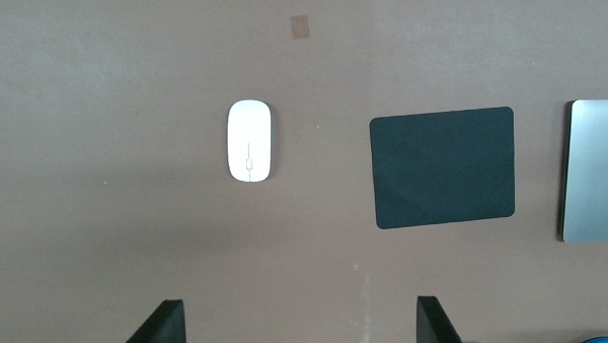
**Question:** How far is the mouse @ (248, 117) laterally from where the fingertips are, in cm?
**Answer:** left: 9.8

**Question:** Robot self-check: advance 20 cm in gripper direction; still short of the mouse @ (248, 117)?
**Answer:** yep

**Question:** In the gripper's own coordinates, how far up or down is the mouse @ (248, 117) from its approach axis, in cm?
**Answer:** up: 8.3

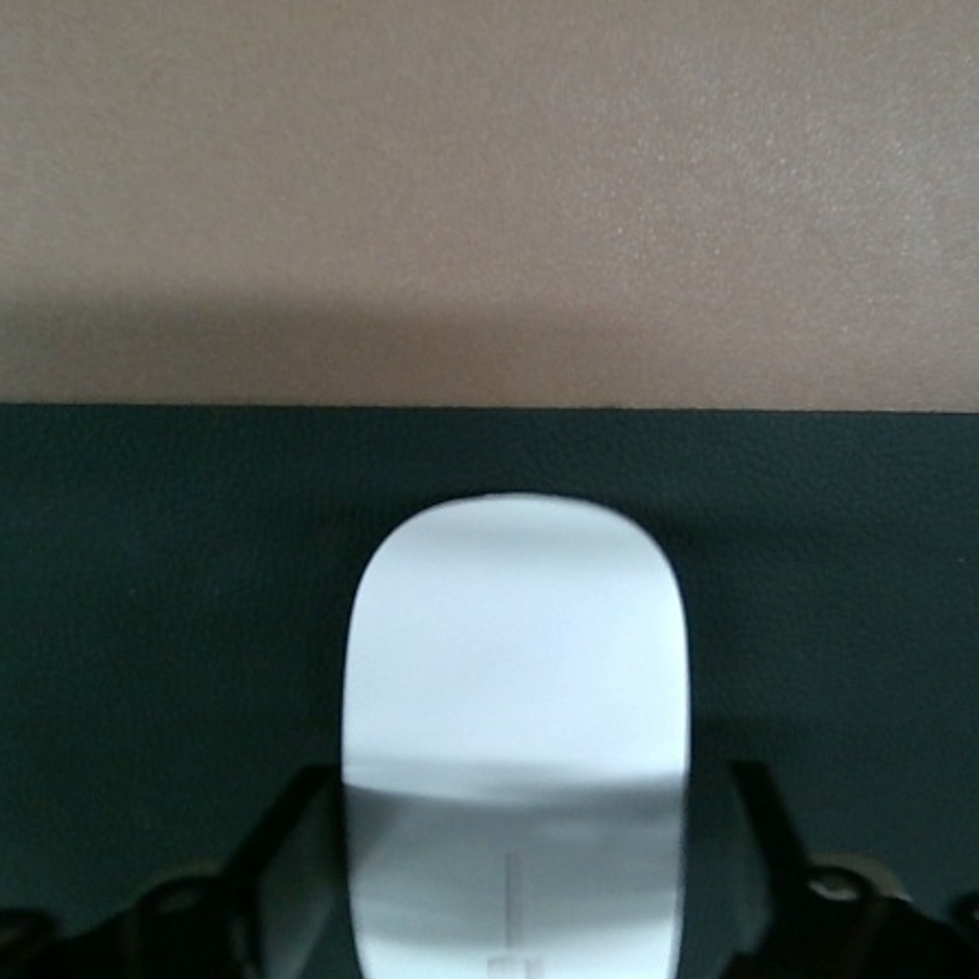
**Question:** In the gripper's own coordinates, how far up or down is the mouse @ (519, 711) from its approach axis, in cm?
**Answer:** up: 2.4

